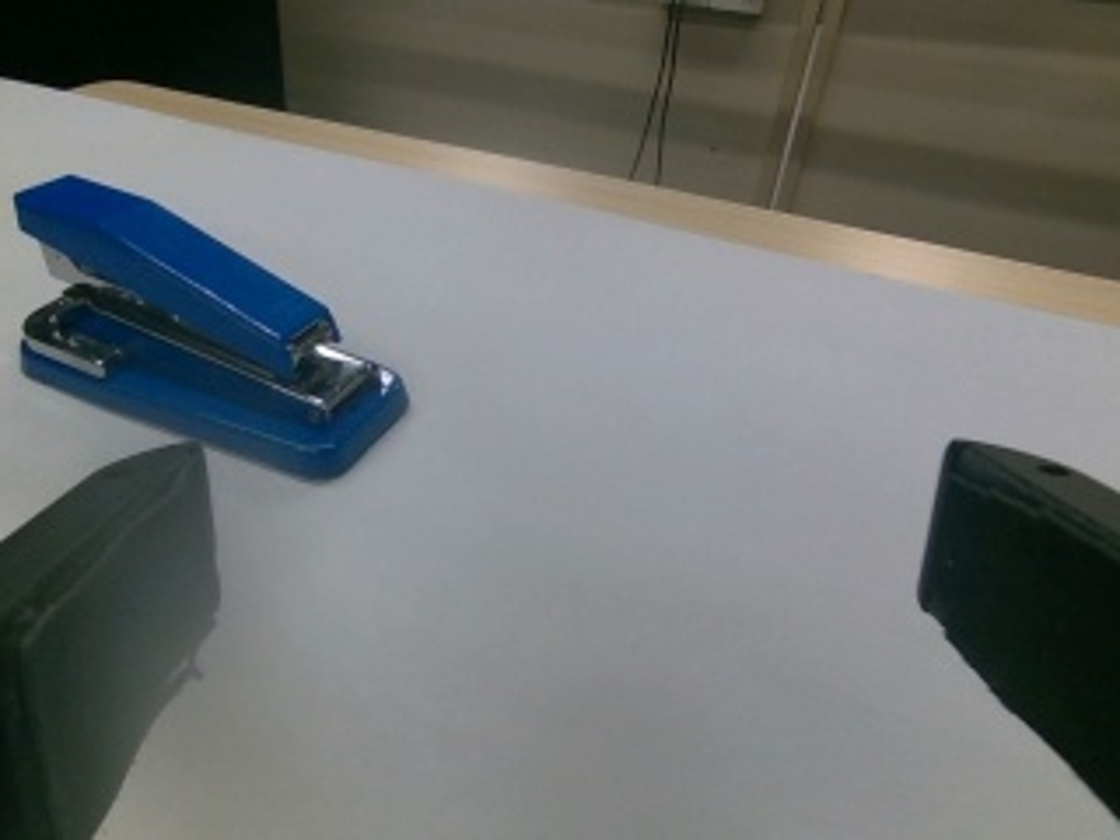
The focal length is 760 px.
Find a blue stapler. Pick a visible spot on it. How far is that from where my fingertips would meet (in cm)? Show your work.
Where the fingertips would meet: at (559, 463), depth ≈ 11.2 cm
Blue stapler: at (176, 337), depth ≈ 23.8 cm
Ahead = object depth − fingertip depth = 23.8 − 11.2 = 12.6 cm
Right of the fingertips ≈ -11.0 cm
Down from the fingertips ≈ -3.2 cm
Straight-line distance = √(ahead² + right² + down²) = √(12.6² + (-11.0)² + (-3.2)²) = 17.0 cm
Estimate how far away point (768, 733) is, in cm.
16.4
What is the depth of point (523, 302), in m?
0.306
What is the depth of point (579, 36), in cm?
135.6
